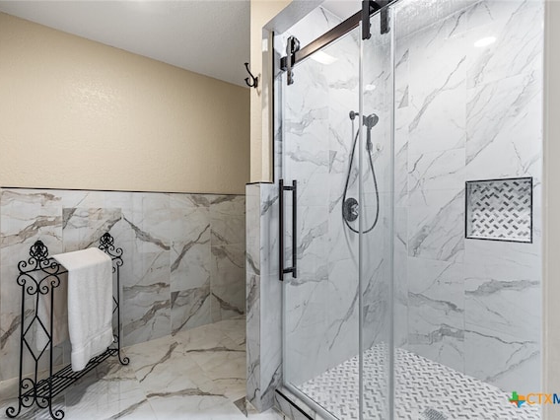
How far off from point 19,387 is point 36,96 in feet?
5.89

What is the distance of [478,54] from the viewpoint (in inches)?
67.5

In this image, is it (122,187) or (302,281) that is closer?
(302,281)

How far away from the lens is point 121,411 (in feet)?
5.59

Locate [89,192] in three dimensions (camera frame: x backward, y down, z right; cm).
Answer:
(-226, -13, -139)

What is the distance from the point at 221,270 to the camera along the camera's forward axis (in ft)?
9.81

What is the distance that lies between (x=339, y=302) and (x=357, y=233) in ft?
1.36

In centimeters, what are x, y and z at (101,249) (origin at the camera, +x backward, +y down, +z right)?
(-229, 29, -132)

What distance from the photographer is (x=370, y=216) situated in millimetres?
1253

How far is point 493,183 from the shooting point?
1759mm

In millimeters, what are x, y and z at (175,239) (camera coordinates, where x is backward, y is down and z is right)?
(-2698, 252, -909)

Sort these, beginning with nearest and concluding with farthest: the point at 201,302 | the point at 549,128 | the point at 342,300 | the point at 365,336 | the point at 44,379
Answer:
the point at 549,128 < the point at 365,336 < the point at 342,300 < the point at 44,379 < the point at 201,302

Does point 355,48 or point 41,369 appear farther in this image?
point 41,369

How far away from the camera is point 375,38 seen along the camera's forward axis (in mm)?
1233

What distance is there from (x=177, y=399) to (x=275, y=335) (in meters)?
0.68

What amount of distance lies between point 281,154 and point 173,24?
1.19 metres

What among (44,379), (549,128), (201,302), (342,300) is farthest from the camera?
(201,302)

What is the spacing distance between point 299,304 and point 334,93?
116 cm

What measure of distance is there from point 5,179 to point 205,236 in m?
1.46

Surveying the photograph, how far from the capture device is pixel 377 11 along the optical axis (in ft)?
4.07

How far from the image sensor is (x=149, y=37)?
223 cm

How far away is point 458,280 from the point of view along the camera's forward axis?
181cm
